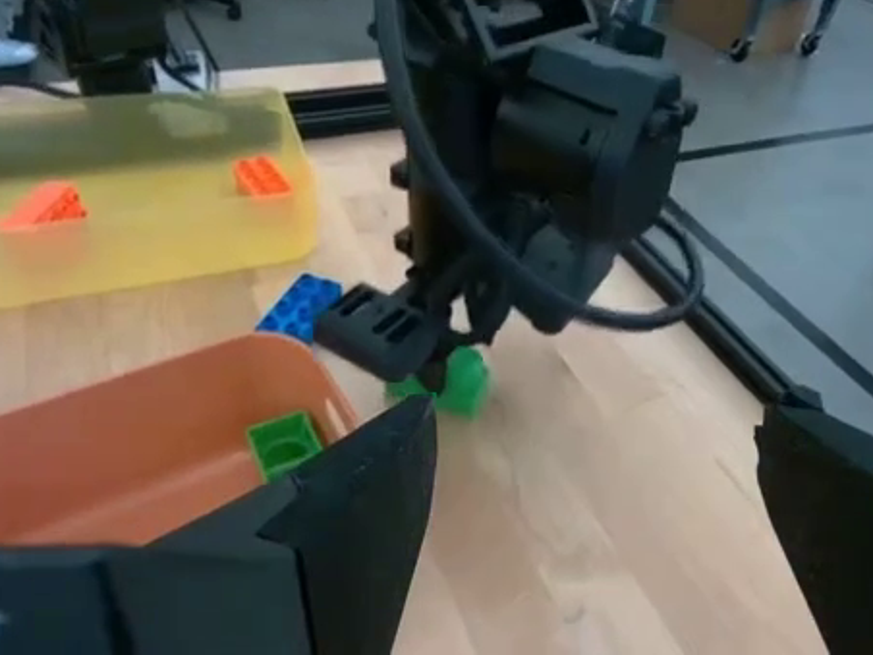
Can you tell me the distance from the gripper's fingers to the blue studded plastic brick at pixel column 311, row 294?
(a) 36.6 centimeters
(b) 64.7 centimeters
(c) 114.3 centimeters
(a) 36.6 centimeters
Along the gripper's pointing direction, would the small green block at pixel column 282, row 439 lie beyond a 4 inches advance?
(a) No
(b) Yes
(b) Yes
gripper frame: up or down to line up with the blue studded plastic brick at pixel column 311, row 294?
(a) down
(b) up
(a) down
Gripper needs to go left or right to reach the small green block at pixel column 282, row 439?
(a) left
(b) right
(a) left
